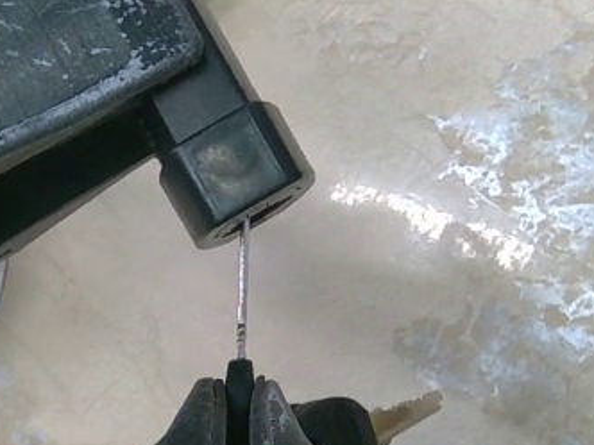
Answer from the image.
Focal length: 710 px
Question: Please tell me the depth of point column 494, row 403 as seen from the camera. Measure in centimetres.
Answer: Estimated at 25.0cm.

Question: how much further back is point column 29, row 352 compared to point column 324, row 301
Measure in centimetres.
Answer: Something like 7.1cm.

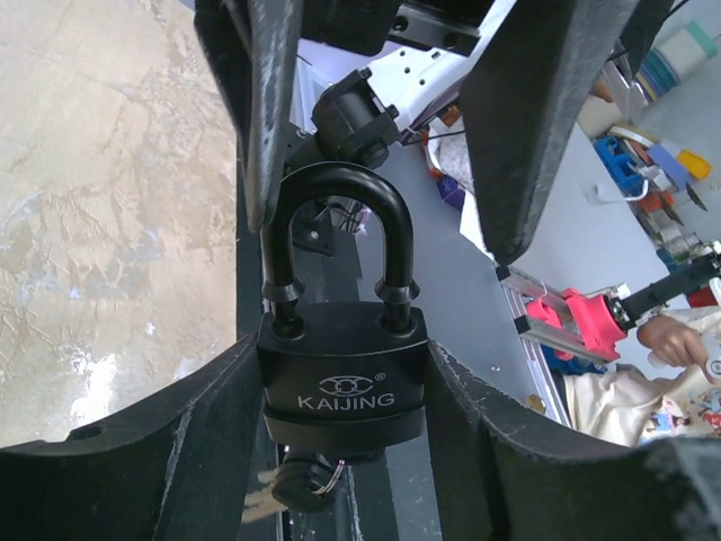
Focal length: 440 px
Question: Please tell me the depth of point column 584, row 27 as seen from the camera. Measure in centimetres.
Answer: Estimated at 10.5cm.

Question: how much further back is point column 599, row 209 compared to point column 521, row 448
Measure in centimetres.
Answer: Something like 242.6cm.

